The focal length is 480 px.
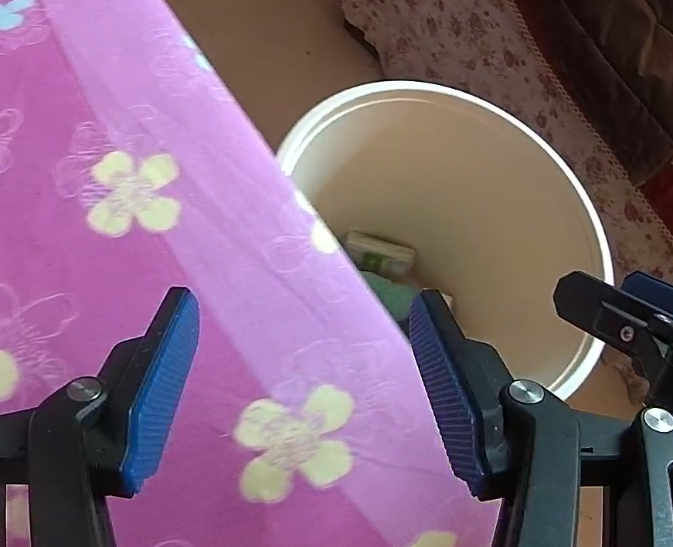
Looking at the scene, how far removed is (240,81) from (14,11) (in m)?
0.634

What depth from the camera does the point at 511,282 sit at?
438 millimetres

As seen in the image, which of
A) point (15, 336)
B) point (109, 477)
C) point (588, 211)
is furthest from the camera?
point (588, 211)

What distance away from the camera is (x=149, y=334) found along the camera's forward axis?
9.8 cm

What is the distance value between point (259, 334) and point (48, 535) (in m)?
0.110

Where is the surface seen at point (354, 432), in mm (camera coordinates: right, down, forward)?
(6, 53, 151)

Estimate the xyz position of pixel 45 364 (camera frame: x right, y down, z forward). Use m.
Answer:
(-0.092, 0.033, 0.131)

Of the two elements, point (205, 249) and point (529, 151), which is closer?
point (205, 249)

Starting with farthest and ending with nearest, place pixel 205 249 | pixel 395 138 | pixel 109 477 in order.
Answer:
pixel 395 138, pixel 205 249, pixel 109 477

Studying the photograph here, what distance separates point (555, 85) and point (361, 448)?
0.546 meters

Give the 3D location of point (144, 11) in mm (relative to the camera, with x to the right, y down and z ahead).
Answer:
(-100, -134, 206)

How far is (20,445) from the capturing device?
0.222 feet

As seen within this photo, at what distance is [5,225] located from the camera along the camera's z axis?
14.3 cm

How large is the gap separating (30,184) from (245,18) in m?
0.859

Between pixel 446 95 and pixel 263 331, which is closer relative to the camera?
pixel 263 331

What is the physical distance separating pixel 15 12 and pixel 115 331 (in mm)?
189

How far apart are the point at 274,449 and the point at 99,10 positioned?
0.224 m

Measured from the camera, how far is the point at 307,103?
796 millimetres

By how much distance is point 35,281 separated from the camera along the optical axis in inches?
5.51

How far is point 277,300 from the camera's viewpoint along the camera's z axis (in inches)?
6.43

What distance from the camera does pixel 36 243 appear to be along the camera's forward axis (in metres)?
0.145

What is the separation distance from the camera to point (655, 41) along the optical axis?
0.403 m
